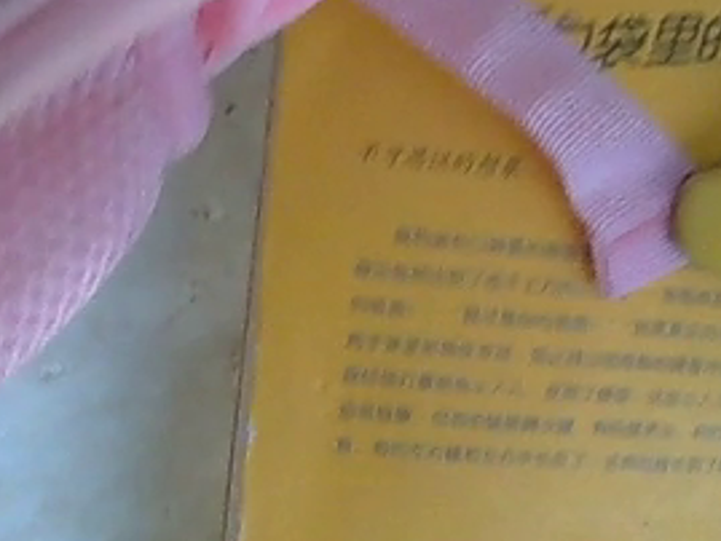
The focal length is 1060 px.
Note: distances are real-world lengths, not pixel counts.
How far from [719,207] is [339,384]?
8.0 centimetres

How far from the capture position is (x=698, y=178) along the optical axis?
20.3cm

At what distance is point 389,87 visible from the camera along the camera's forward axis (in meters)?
0.198

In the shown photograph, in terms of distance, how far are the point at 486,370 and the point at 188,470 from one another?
0.081 metres

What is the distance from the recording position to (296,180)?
20.0cm

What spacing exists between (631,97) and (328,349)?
2.97 inches

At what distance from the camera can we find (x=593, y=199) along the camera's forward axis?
202mm

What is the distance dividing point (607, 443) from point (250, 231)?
97 mm

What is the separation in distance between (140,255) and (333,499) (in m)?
0.066

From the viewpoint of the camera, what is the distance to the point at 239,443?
211 mm

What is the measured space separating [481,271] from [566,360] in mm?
26

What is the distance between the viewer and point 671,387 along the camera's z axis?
0.219 metres

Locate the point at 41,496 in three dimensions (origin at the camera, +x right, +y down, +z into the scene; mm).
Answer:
(-65, 46, 214)

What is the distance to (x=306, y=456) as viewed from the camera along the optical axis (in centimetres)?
21.0

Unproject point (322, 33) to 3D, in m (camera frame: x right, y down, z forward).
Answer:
(-0.007, -0.044, 0.195)

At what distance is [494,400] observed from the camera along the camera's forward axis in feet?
0.699

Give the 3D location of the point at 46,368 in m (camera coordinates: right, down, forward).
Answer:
(-0.063, 0.019, 0.210)

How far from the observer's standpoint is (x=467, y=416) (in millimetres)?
213
